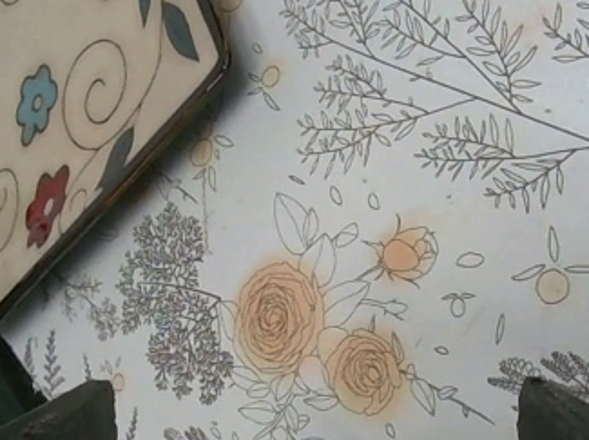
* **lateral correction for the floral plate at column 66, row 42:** left
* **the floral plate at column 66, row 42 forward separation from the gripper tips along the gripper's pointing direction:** 0.223 metres
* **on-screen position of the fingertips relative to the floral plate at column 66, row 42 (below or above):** below
